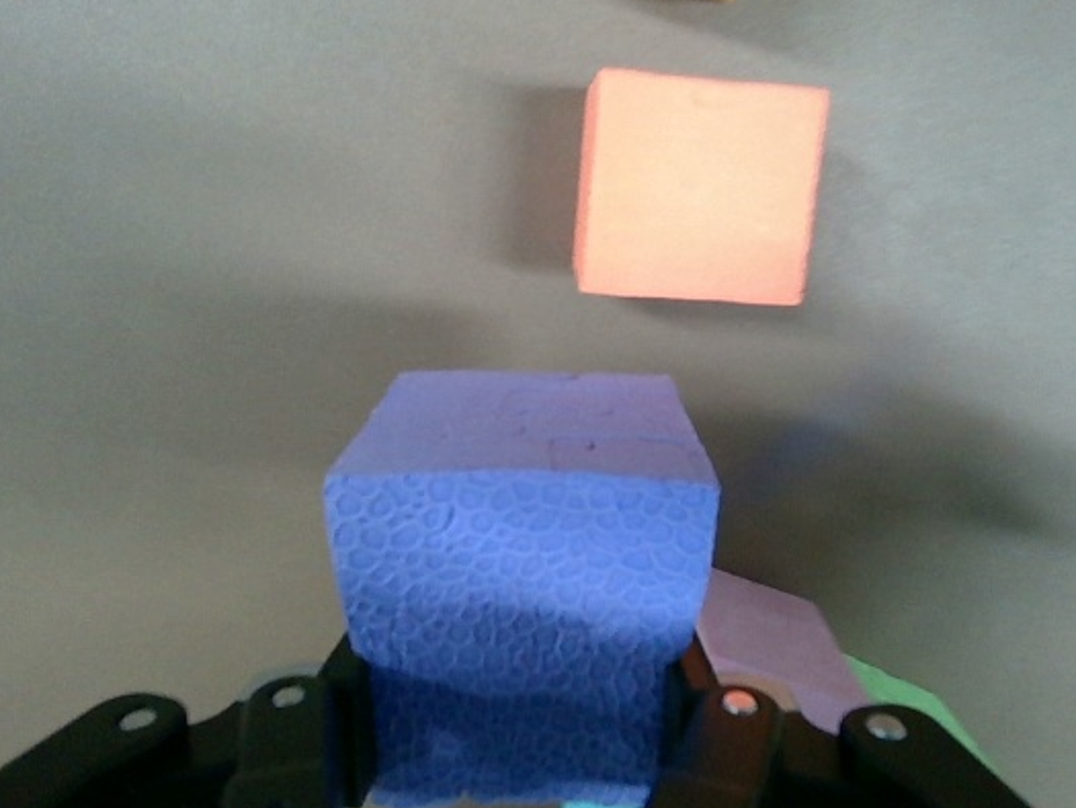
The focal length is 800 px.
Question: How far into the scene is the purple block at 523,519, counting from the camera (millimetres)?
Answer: 117

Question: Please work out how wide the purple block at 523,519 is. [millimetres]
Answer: 55

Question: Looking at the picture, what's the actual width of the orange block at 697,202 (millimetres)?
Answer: 65

